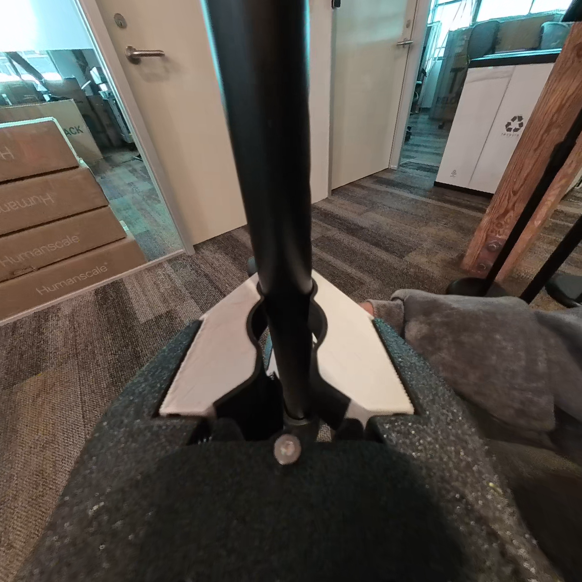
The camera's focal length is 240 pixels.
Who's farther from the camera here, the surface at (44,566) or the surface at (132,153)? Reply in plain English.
Between the surface at (44,566) and the surface at (132,153), the greater distance from the camera belongs to the surface at (132,153).
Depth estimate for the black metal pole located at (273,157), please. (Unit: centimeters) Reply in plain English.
The scene depth at the black metal pole located at (273,157) is 7.0cm.
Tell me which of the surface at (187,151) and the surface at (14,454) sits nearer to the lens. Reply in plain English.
Out of the surface at (187,151) and the surface at (14,454), closest to the camera is the surface at (14,454).
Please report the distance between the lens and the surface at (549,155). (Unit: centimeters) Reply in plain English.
Along the camera's viewing axis, the surface at (549,155) is 82.0cm out.
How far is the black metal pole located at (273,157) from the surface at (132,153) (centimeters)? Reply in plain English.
From the black metal pole located at (273,157) to the surface at (132,153) it is 500.2cm.
